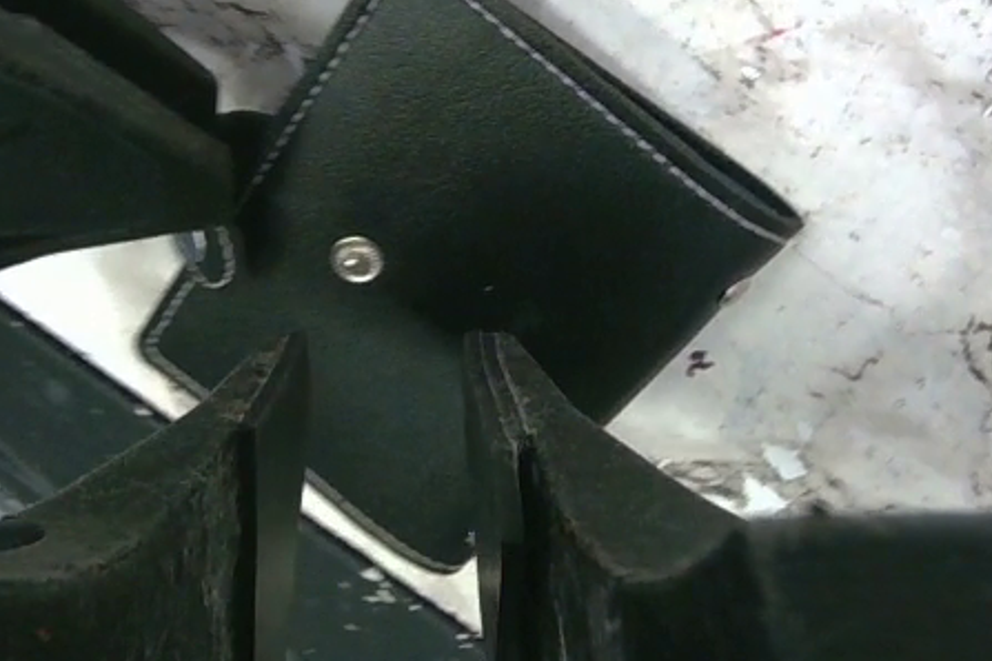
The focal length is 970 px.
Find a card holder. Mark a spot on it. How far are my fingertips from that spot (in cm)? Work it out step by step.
Where the fingertips would meet: pixel (389, 351), depth ~ 14.9 cm
Card holder: pixel (482, 194), depth ~ 16.0 cm
Forward = object depth - fingertip depth = 16.0 - 14.9 = 1.1 cm
Right of the fingertips ~ 1.5 cm
Down from the fingertips ~ -2.5 cm
Total distance = sqrt(forward**2 + right**2 + down**2) = sqrt(1.1**2 + 1.5**2 + (-2.5)**2) = 3.1 cm
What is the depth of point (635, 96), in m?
0.161
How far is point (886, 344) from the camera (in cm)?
16.4
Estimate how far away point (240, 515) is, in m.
0.092
